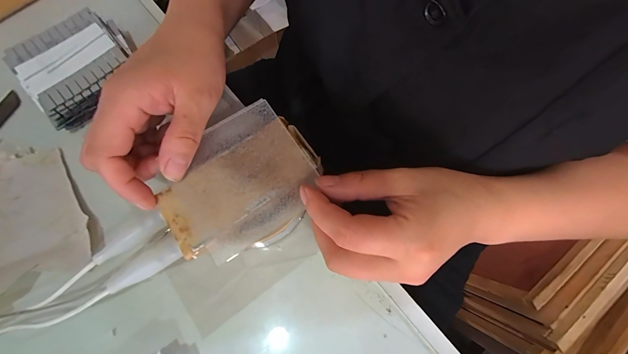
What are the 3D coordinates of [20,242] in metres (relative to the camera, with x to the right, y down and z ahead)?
(-0.236, 0.053, 0.221)

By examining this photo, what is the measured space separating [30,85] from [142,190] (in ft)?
0.55

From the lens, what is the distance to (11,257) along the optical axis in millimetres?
217

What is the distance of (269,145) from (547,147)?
0.18 meters

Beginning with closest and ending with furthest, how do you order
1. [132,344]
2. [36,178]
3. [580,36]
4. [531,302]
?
[580,36], [132,344], [36,178], [531,302]

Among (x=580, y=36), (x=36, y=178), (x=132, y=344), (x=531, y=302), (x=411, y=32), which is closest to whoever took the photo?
(x=580, y=36)

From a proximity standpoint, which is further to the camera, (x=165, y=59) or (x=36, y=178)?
(x=36, y=178)

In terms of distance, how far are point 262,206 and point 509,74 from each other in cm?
16.6

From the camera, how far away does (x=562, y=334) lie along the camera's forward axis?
44.9cm

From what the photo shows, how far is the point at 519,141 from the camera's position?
168 millimetres

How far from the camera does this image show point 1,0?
0.934 ft

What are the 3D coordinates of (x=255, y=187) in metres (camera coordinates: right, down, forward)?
(-0.041, 0.007, 0.192)

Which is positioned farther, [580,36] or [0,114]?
[0,114]

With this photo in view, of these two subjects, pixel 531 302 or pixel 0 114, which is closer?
pixel 0 114

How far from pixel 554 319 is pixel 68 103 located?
731mm

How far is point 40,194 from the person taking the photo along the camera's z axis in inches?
9.22

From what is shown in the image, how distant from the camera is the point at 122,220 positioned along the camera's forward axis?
23.6 cm

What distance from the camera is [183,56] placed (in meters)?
0.18

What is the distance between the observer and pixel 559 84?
140 mm

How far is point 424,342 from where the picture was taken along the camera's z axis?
8.13 inches

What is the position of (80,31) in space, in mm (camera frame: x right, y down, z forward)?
(-214, -133, 252)

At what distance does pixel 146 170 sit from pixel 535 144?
0.838 ft

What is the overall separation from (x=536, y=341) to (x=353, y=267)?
536 mm
